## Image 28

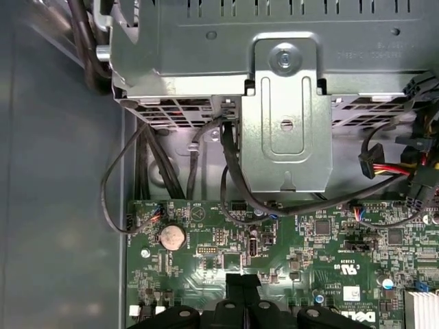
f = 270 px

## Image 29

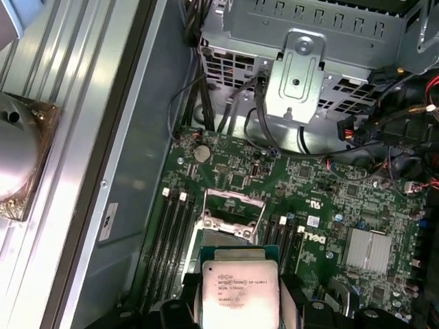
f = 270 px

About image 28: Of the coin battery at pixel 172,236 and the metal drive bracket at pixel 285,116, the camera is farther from the coin battery.
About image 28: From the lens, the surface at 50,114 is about 0.136 meters away.
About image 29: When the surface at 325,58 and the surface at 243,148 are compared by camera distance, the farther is the surface at 243,148.
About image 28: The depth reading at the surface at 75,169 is 0.158 meters.
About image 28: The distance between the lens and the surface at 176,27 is 0.151 meters.
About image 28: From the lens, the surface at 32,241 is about 0.123 meters away.
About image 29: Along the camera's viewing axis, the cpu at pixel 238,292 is 0.143 meters out.
